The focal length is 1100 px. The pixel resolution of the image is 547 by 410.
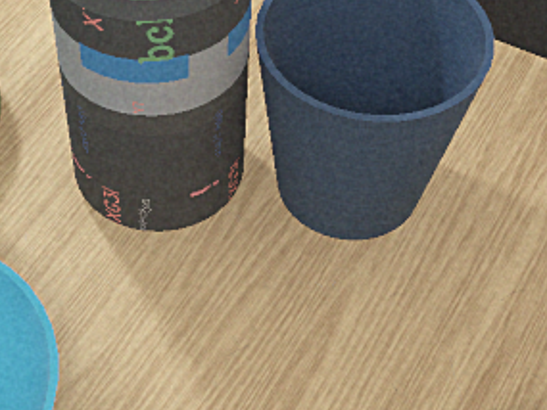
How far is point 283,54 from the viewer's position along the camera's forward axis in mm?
440

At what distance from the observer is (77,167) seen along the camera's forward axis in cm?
44.6

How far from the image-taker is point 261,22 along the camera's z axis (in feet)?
1.34

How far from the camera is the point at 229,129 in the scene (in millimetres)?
422

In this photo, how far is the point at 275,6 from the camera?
0.42 m
